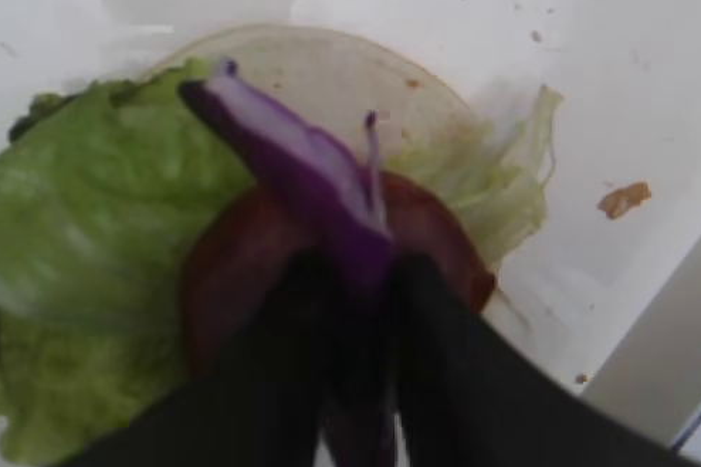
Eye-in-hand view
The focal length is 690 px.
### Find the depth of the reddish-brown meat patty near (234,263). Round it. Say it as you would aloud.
Five inches

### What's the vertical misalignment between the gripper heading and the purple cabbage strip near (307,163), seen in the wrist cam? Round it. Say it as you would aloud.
One inch up

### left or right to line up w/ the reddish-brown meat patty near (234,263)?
Left

